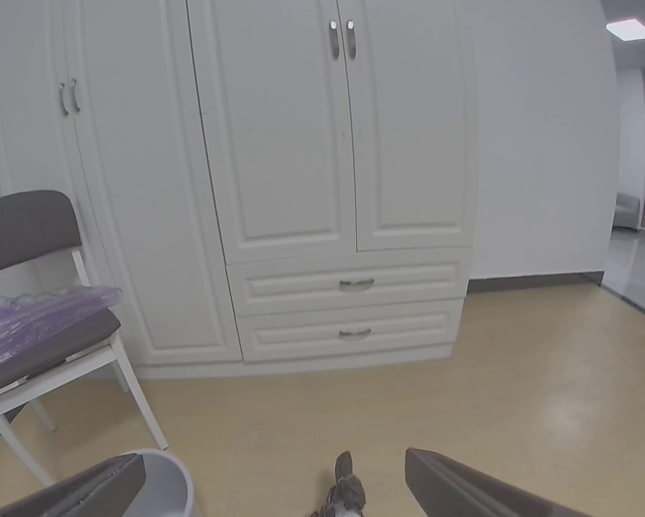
Q1. Estimate the distance from the camera to the spot at pixel (72,115).
A1. about 630 mm

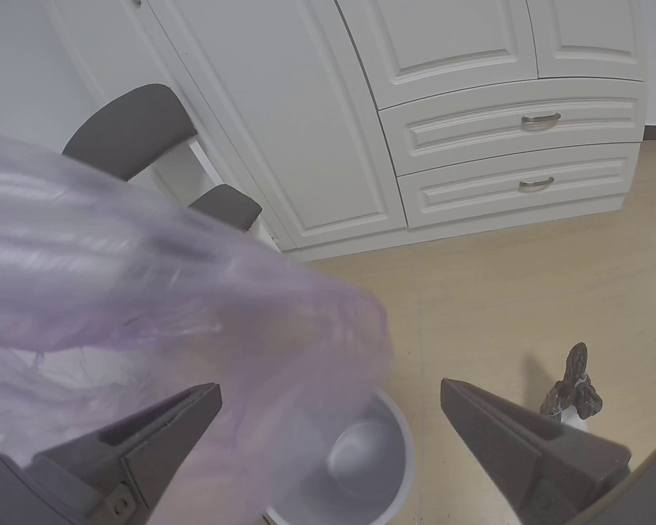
Q2. Estimate the distance from the camera to the spot at pixel (207,148).
A2. about 630 mm

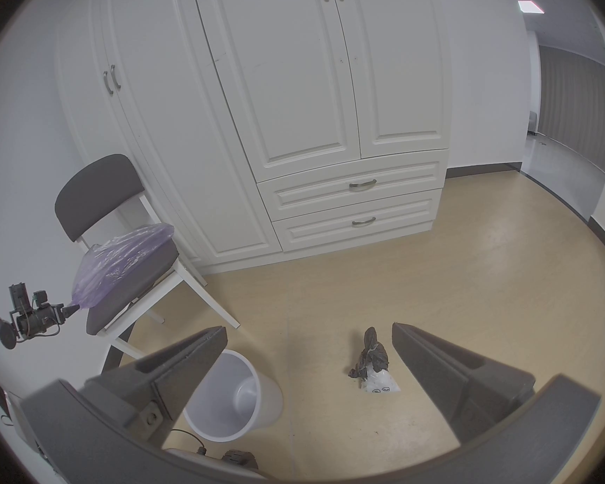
Q3. Estimate the distance from the camera to the spot at pixel (162,284).
A3. about 438 mm

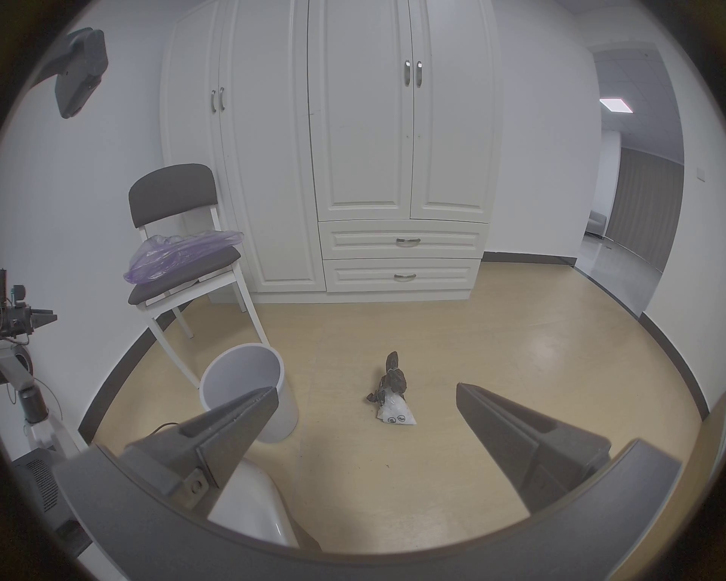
Q4. Estimate the distance from the camera to the spot at pixel (497,387).
A4. about 587 mm

